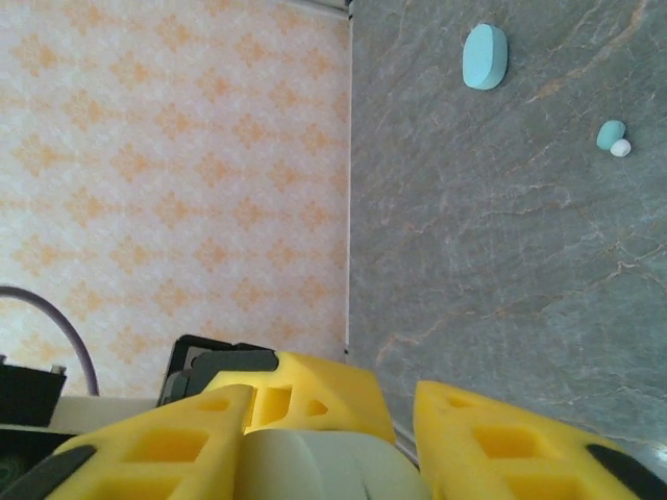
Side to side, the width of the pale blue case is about 43mm.
